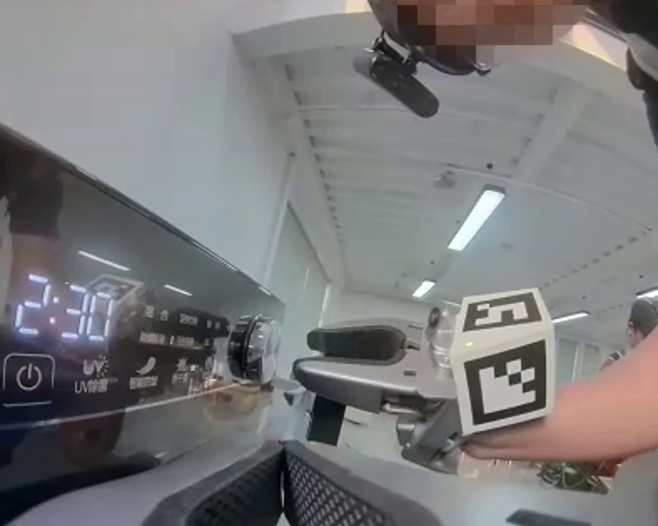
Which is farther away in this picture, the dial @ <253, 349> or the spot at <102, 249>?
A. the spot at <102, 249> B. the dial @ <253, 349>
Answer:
B
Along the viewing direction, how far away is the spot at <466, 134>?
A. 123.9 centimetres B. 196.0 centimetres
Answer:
B
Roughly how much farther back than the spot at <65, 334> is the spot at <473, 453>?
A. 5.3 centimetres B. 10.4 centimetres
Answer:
B
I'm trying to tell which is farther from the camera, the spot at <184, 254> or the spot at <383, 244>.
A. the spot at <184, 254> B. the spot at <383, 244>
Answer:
B
